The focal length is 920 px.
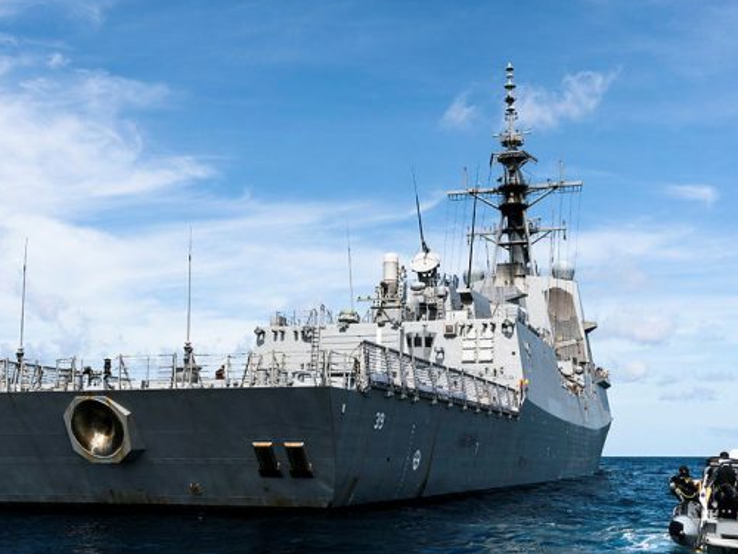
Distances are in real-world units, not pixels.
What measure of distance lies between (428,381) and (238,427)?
680cm

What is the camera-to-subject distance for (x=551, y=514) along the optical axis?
28321 mm

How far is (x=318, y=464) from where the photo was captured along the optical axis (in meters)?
23.1

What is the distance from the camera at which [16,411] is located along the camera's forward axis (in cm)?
2459

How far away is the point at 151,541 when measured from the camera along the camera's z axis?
2059 cm

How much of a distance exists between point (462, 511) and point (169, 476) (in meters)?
8.71

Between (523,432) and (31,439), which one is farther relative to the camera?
(523,432)

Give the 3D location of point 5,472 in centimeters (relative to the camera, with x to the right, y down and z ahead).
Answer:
(-1036, 556, 2649)

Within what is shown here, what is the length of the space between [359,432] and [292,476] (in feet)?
6.76

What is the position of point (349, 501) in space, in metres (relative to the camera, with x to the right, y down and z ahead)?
(-0.53, 6.00, 24.56)

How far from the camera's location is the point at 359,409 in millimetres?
22961

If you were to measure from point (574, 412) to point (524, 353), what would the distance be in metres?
11.4

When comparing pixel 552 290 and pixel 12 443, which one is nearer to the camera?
pixel 12 443

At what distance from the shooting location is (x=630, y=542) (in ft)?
72.9

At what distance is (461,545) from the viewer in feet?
68.2

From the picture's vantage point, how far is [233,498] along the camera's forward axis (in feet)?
80.4

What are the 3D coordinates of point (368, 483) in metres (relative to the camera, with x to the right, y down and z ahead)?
(-0.01, 5.63, 25.03)

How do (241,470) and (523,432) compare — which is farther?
(523,432)

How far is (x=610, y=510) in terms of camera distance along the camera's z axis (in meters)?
31.0

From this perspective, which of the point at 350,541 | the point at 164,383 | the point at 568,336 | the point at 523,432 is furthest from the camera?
the point at 568,336

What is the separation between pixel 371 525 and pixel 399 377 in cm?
425

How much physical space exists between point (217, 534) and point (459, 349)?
15.6 m

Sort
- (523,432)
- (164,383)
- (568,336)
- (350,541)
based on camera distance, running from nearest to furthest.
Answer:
(350,541)
(164,383)
(523,432)
(568,336)
